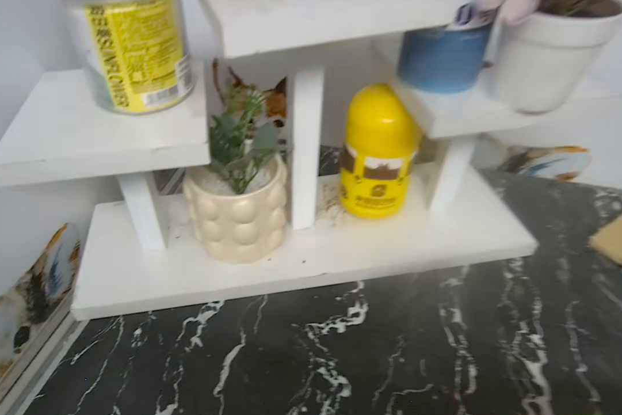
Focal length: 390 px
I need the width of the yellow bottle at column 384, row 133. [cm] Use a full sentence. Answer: Width-wise, the yellow bottle at column 384, row 133 comes in at 6.4 cm.
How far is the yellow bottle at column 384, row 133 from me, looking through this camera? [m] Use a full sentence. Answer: The distance between the lens and the yellow bottle at column 384, row 133 is 0.347 m.
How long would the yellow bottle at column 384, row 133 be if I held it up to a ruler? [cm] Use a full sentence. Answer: The longest visible dimension of the yellow bottle at column 384, row 133 is 11.9 cm.
